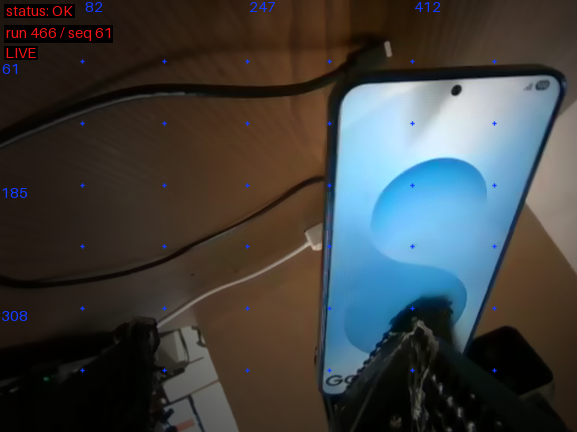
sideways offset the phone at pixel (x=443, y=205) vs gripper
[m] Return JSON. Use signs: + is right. {"right_m": 0.055}
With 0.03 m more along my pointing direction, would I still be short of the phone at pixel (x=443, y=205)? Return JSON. {"answer": true}
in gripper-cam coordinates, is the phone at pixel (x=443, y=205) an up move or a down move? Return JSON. {"answer": "up"}
